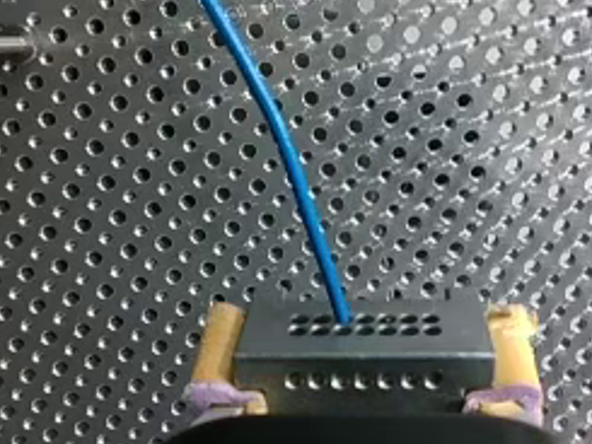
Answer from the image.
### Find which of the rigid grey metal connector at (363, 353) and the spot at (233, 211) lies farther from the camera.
spot at (233, 211)

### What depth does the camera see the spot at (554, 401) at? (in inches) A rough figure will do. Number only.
17

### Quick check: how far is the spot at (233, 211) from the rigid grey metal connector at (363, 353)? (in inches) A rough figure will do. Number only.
12

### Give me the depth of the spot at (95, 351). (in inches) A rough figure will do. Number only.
17

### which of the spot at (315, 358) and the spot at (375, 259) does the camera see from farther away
spot at (375, 259)

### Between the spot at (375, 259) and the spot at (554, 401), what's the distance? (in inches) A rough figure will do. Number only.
5

